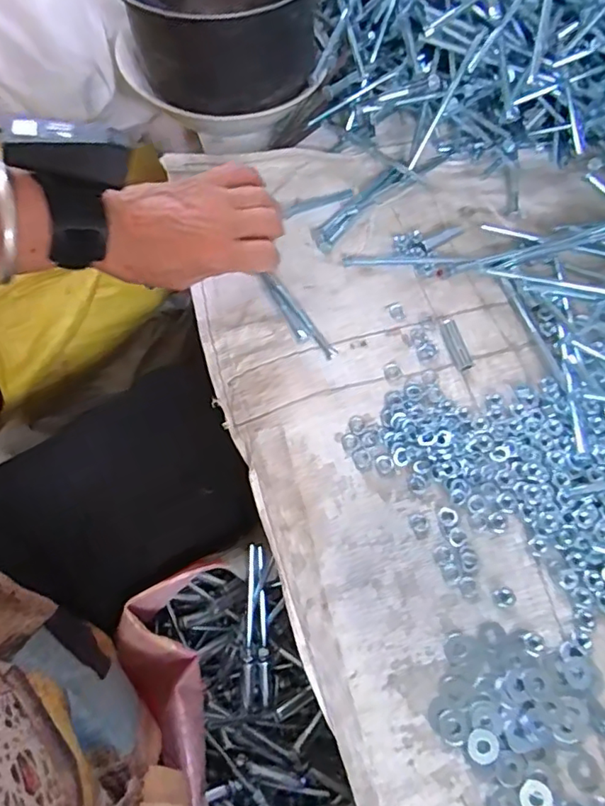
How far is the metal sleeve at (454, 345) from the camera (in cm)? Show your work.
Opposite edges: (443, 319), (466, 370)
Real size ≈ 4.5 cm
Size in pixels = √((466 − 443)² + (370 − 319)²) = 56 px
Focal length ≈ 560 px
Distance from the camera = focal length × real size / size in pixels = 560 × 4.5 / 56 = 45.0 cm
